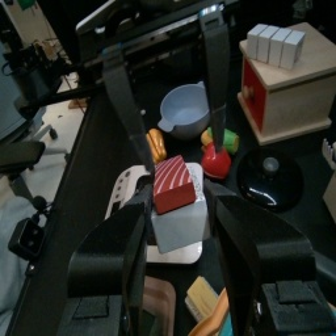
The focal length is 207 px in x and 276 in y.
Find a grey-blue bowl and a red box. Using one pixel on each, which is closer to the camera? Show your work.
Grey-blue bowl: at (183, 112), depth ~ 50.0 cm
Red box: at (296, 86), depth ~ 36.5 cm
Comparison: 36.5 < 50.0
Answer: red box
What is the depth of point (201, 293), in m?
0.267
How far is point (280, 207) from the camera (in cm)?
33.5
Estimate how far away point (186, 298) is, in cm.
27.8
